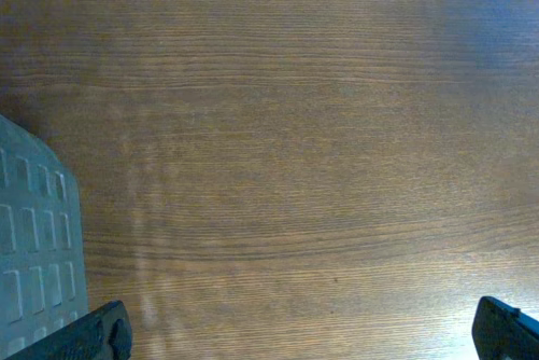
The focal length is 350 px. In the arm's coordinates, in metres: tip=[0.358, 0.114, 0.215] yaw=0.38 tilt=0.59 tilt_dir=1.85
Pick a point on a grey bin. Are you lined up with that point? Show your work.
Grey bin: pixel (22, 278)
Spot straight below the gripper: (287, 264)
Gap right in the image ≈ -0.165 m
Gap up in the image ≈ -0.003 m
Image right, in the arm's axes = (cos(yaw), sin(yaw)) = (cos(0.38), sin(0.38)) = (0.929, 0.371)
Image up, in the arm's axes = (-sin(yaw), cos(yaw)) = (-0.371, 0.929)
Move = gap right × image right + gap up × image up = -0.165 × (0.929, 0.371) + (-0.003) × (-0.371, 0.929) = (-0.152, -0.064) m
Goal = tip + move = (0.358, 0.114) + (-0.152, -0.064) = (0.206, 0.050) m
Length of the move = √((-0.152)² + (-0.064)²) = 0.165 m
Lined up (within 0.02 m)? 0.165 ≥ 0.02, so no
